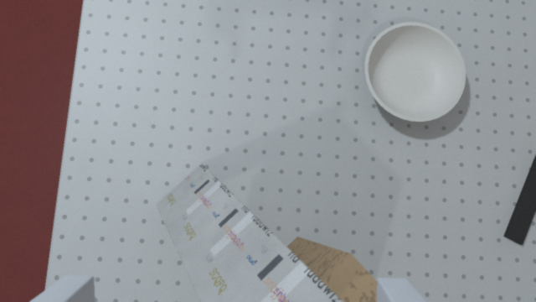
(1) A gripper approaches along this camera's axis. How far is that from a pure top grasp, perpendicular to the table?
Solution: 10 deg
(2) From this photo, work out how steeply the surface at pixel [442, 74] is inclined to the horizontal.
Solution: 43 deg
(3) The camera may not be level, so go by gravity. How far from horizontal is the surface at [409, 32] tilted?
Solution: 59 deg
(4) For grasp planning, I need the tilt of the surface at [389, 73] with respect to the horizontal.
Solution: 0 deg
